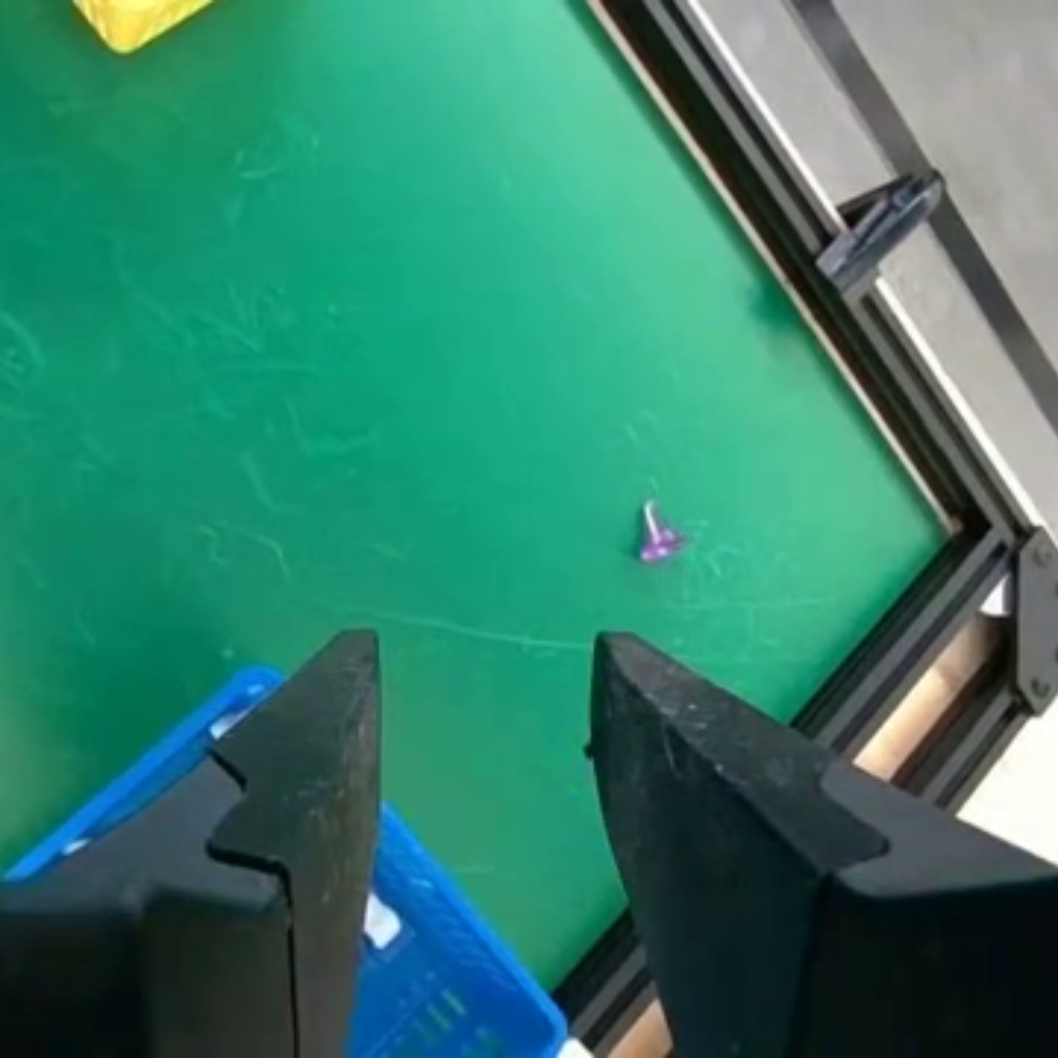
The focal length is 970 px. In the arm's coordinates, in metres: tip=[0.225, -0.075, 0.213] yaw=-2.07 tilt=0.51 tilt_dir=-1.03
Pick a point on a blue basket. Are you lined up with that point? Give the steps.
Blue basket: at (454, 1003)
Spot straight below the gripper: (274, 626)
Gap right in the picture: about 0.060 m
Gap up in the picture: about -0.125 m
Picture right, in the arm's axes = (cos(yaw), sin(yaw)) = (cos(-2.07), sin(-2.07)) = (-0.479, -0.878)
Picture up, in the arm's axes = (-sin(yaw), cos(yaw)) = (0.878, -0.479)
Move = gap right * picture right + gap up * picture up = 0.060 * (-0.479, -0.878) + (-0.125) * (0.878, -0.479) = (-0.138, 0.007) m
Target = tip + move = (0.225, -0.075) + (-0.138, 0.007) = (0.087, -0.068) m
Length of the move = sqrt((-0.138)^2 + 0.007^2) = 0.138 m
Lined up (within 0.02 m)? 0.138 >= 0.02, so no
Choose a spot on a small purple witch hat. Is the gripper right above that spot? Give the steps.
Small purple witch hat: at (662, 545)
Spot straight below the gripper: (274, 626)
Gap right in the picture: about 0.151 m
Gap up in the picture: about 0.031 m
Picture right, in the arm's axes = (cos(yaw), sin(yaw)) = (cos(-2.07), sin(-2.07)) = (-0.479, -0.878)
Picture up, in the arm's axes = (-sin(yaw), cos(yaw)) = (0.878, -0.479)
Move = gap right * picture right + gap up * picture up = 0.151 * (-0.479, -0.878) + 0.031 * (0.878, -0.479) = (-0.045, -0.147) m
Target = tip + move = (0.225, -0.075) + (-0.045, -0.147) = (0.180, -0.222) m
Length of the move = sqrt((-0.045)^2 + (-0.147)^2) = 0.154 m
Lined up (within 0.02 m)? 0.154 >= 0.02, so no
